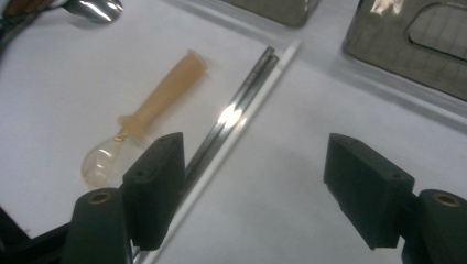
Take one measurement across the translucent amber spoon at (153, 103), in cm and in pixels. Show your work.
Physical size ≈ 12.7 cm
Edges: (86, 181), (196, 54)
Size in the image = √((196 - 86)² + (181 - 54)²) = 168 px
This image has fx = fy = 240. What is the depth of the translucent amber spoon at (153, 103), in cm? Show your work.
Depth = focal length × physical size / size in the image = 240 × 12.7 / 168 = 18.1 cm
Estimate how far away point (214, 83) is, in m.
0.195
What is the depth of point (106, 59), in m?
0.217
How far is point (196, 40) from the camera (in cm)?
21.3
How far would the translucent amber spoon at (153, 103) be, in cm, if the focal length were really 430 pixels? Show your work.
Depth = focal length × physical size / size in the image = 430 × 12.7 / 168 = 32.5 cm
